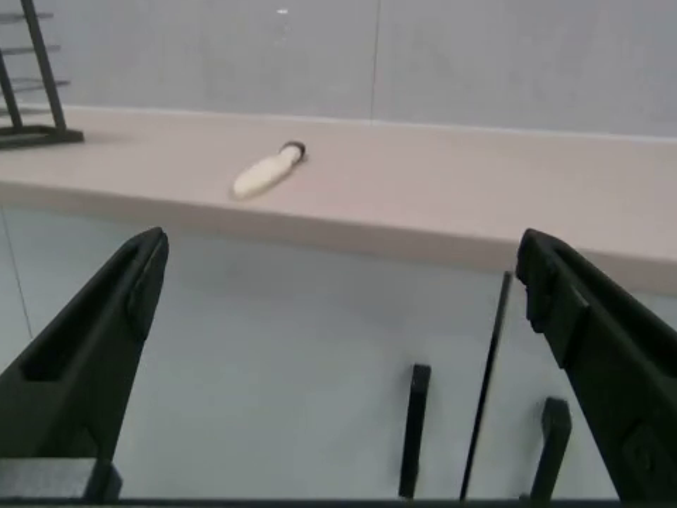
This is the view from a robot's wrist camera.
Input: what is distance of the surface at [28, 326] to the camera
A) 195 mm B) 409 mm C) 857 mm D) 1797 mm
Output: B) 409 mm
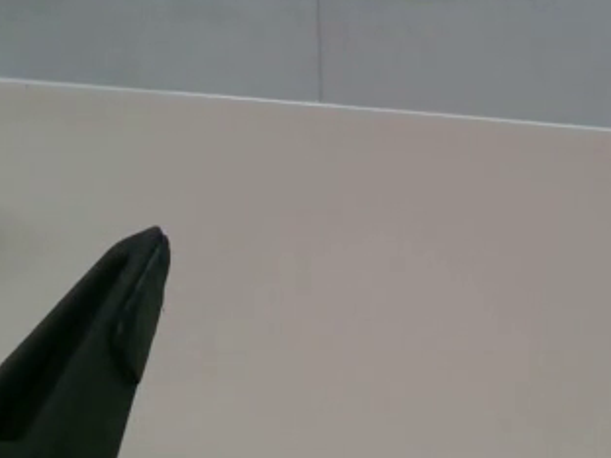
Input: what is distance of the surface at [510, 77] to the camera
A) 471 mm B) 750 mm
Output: B) 750 mm
